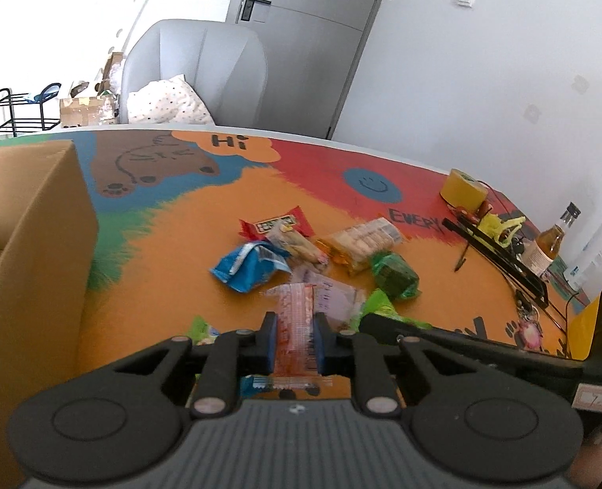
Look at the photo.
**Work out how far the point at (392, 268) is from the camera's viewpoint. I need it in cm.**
24.4 cm

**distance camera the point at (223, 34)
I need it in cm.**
77.2 cm

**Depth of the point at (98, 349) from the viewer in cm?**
15.3 cm

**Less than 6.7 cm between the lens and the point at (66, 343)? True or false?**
False

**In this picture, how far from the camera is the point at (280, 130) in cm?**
196.7 cm

